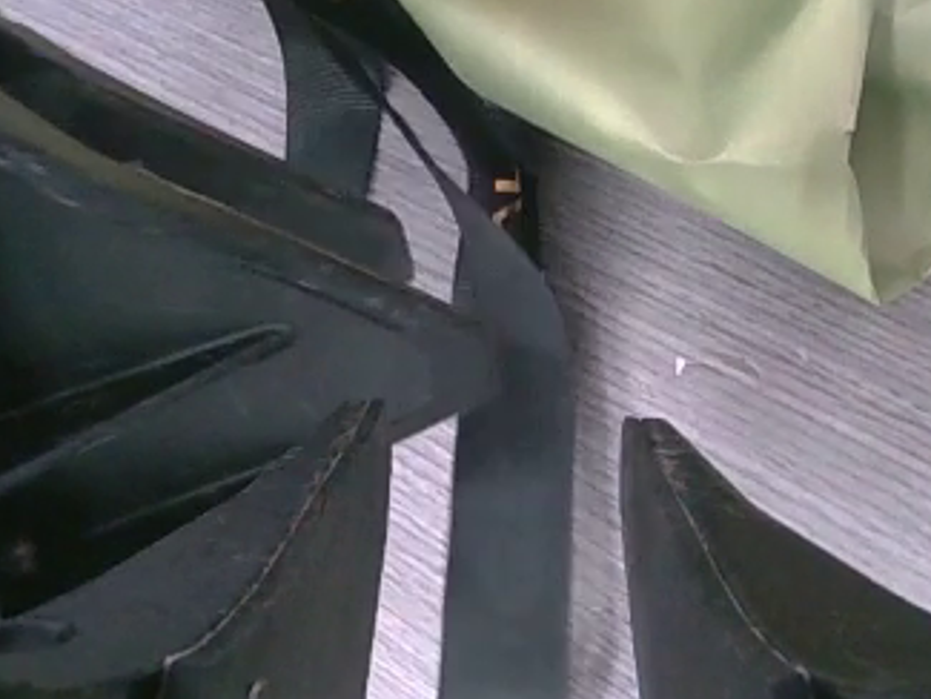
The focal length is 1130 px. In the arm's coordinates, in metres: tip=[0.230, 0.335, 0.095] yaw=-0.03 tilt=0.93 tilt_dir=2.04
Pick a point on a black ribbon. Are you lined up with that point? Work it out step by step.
Black ribbon: at (348, 35)
Going straight down, the gripper lands at: (727, 372)
Error right in the image ≈ -0.065 m
Error up in the image ≈ 0.063 m
Image right, in the arm's axes = (cos(yaw), sin(yaw)) = (cos(-0.03), sin(-0.03)) = (1.000, -0.030)
Image up, in the arm's axes = (-sin(yaw), cos(yaw)) = (0.030, 1.000)
Move = error right × image right + error up × image up = -0.065 × (1.000, -0.030) + 0.063 × (0.030, 1.000) = (-0.063, 0.065) m
New position = tip + move = (0.230, 0.335) + (-0.063, 0.065) = (0.167, 0.400) m
Length of the move = √((-0.063)² + 0.065²) = 0.091 m
Lined up (within 0.02 m)? 0.091 ≥ 0.02, so no
